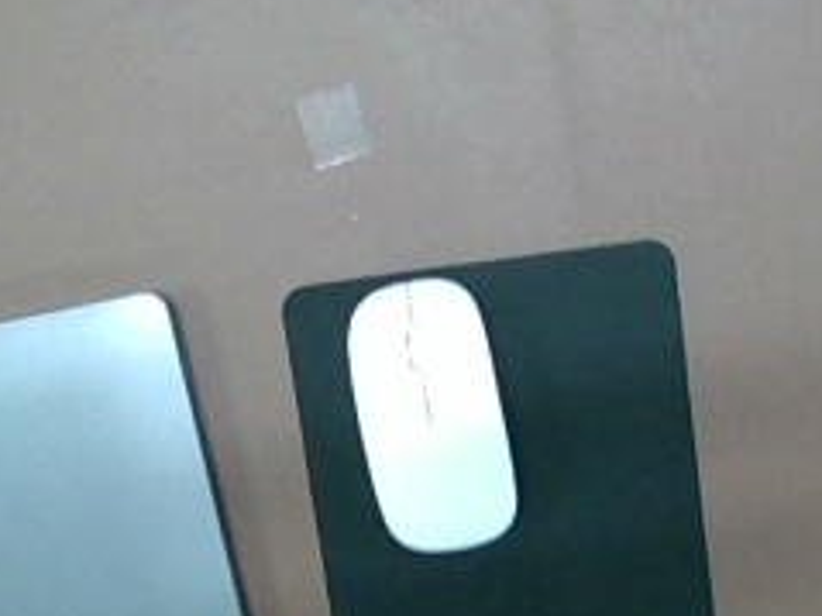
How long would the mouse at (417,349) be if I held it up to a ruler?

112 millimetres

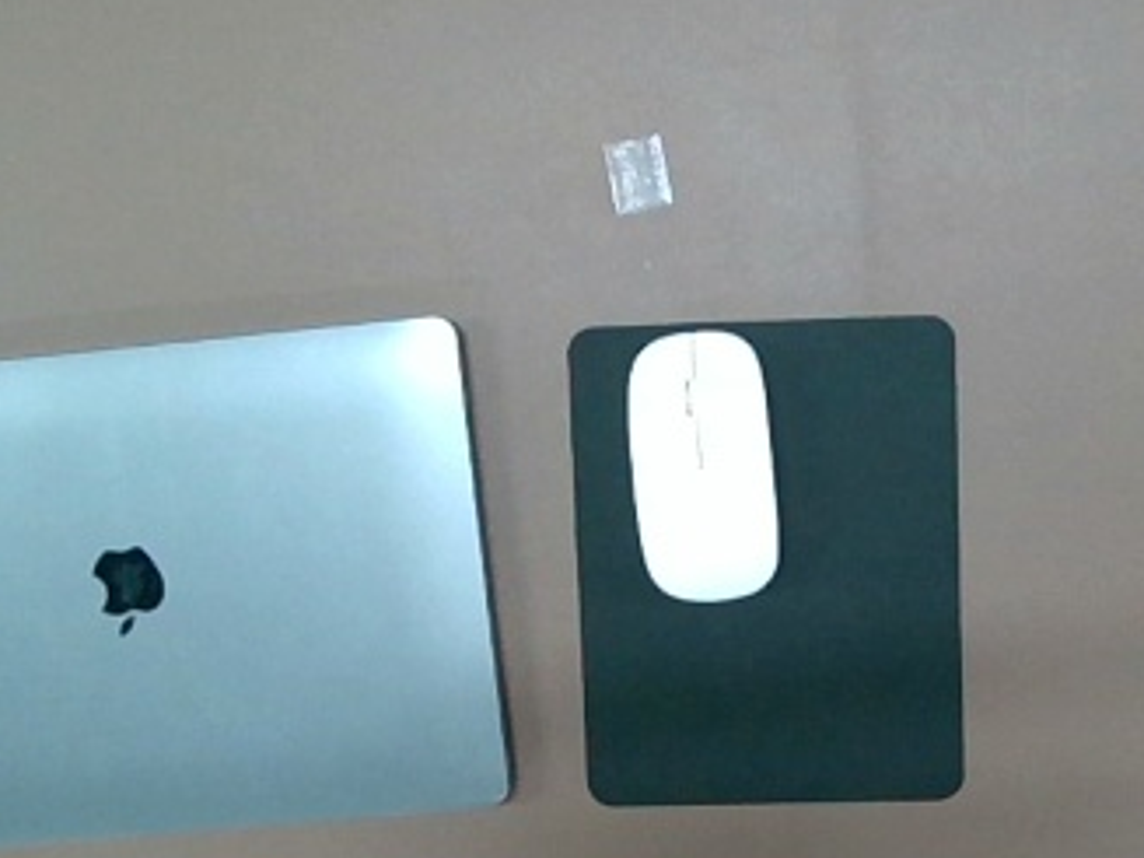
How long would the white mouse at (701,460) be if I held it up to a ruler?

111 millimetres

